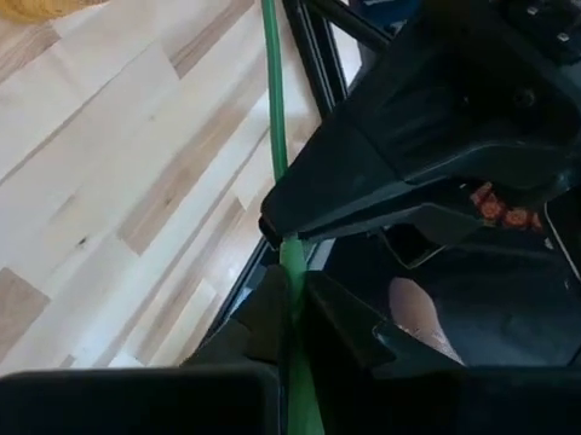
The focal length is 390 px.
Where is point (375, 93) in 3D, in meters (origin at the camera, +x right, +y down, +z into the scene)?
(0.024, -0.035, 0.112)

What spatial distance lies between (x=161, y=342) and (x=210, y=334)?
7.6cm

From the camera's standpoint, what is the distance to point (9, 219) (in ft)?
0.84

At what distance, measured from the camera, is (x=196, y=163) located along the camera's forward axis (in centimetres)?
41.0

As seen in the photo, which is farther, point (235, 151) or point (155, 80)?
point (235, 151)

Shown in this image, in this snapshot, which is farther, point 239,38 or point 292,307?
point 239,38

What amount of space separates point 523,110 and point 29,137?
0.29 m

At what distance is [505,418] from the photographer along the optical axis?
37 millimetres

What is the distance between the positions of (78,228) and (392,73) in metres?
0.28

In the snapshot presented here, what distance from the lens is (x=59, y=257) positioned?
29.3 cm

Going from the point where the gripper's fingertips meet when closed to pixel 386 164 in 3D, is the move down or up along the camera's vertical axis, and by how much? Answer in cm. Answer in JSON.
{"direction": "up", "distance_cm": 3.4}

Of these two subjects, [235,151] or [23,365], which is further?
[235,151]

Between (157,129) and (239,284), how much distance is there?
0.23 metres

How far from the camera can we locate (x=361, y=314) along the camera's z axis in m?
0.08

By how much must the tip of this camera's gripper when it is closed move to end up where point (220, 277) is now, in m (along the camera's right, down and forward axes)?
(-0.086, 0.052, 0.357)

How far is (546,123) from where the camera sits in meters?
0.10

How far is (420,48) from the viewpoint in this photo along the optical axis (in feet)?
0.37

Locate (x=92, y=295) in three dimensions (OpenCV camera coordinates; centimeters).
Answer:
(-17.0, 6.7, 32.2)

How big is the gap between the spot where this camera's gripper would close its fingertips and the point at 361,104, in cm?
5.5

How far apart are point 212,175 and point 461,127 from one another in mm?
347

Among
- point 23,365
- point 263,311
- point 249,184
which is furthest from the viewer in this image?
point 249,184

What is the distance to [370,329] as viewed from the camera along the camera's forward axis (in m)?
0.07

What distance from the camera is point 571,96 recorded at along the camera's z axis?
0.309 ft

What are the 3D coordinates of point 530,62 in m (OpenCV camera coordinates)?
(0.057, -0.037, 0.098)

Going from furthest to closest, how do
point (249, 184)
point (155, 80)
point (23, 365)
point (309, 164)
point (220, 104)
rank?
point (249, 184), point (220, 104), point (155, 80), point (23, 365), point (309, 164)

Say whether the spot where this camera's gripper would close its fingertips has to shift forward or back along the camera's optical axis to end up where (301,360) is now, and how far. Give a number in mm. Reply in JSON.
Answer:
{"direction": "back", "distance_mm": 19}

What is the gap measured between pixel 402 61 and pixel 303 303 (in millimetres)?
74
